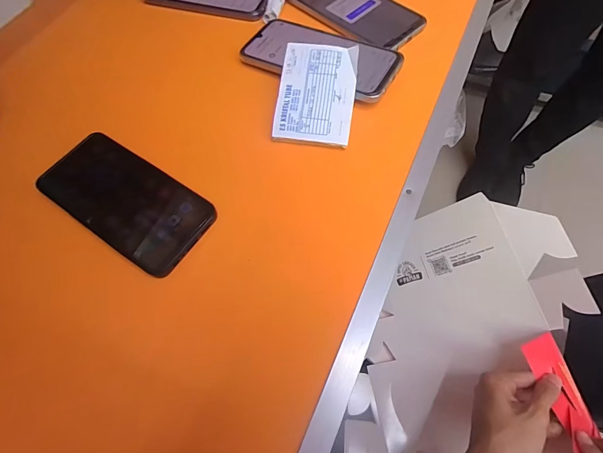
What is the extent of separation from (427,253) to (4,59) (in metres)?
0.61

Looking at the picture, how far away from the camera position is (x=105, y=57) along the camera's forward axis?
36.5 cm

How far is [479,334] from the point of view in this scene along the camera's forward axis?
434 millimetres

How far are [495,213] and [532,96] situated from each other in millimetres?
867

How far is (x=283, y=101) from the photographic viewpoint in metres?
0.33

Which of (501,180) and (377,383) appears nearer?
(377,383)

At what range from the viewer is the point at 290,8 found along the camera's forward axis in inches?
16.26

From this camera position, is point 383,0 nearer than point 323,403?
No

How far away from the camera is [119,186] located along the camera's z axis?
301 millimetres

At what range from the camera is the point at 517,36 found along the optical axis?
0.98m

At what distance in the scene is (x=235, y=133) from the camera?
35.9 centimetres

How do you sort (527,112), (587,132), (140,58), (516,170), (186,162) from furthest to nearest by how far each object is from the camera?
(587,132), (516,170), (527,112), (140,58), (186,162)

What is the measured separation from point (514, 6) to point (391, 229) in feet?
4.67

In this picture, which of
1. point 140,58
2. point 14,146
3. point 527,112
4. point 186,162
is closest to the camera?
point 186,162

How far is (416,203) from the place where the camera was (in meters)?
0.29

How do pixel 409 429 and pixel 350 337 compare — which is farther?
pixel 409 429

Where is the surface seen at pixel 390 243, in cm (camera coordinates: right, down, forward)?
(7.4, 1.4, 27.8)

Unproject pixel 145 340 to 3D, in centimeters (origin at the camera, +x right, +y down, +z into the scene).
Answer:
(-9.7, 7.1, 20.8)

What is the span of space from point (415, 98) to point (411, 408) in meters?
0.39

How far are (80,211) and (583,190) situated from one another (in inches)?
79.29

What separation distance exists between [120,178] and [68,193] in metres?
0.04

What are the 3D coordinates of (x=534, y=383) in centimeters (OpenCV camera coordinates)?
(24.4, 16.5, 35.0)

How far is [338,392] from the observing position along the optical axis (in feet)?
0.77
